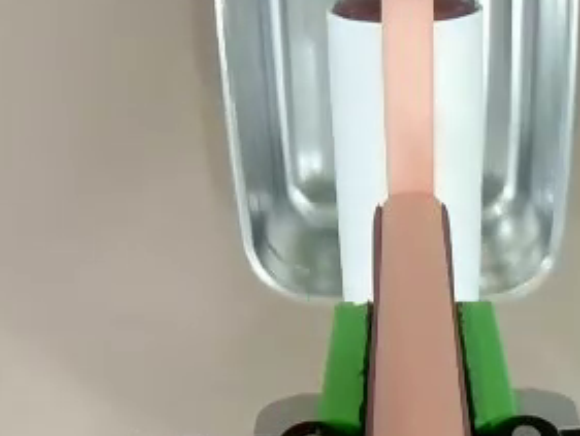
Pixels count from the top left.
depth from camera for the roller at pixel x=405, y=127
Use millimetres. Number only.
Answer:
169
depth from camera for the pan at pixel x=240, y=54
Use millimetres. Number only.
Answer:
276
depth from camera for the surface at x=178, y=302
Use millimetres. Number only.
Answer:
388
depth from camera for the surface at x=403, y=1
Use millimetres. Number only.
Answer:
165
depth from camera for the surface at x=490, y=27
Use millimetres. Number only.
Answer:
302
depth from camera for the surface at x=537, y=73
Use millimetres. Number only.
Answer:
291
